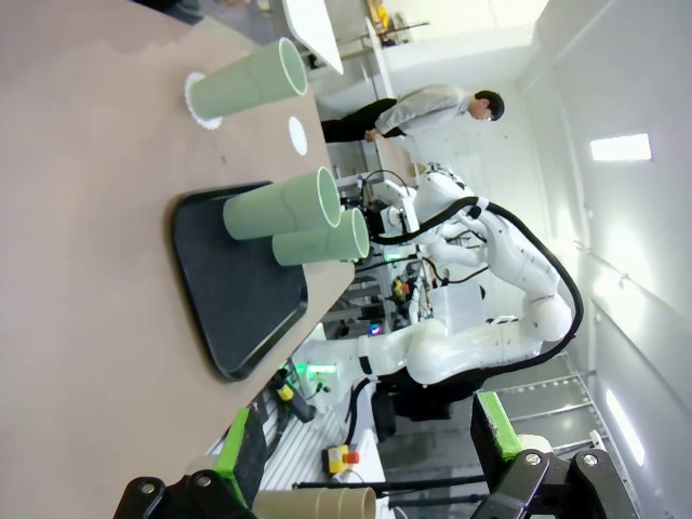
### Pixel [47, 248] is how far from the camera? Measure in millimetres.
279 millimetres

### Pixel [209, 269] is how far from the camera? Measure in millimetres.
513 millimetres

### Pixel [470, 481] is how far from the camera? Measure in millimetres.
660 millimetres

### Pixel [220, 214] is how far from the camera? Measure in millimetres.
558 millimetres

### Pixel [170, 386] is how far from the camera? Measure in millimetres.
403 millimetres

### Pixel [332, 241] is how far from the camera? Measure in millimetres.
650 millimetres

### I need to know: is pixel [583, 161] over 6000 millimetres from the camera? True or false?
false

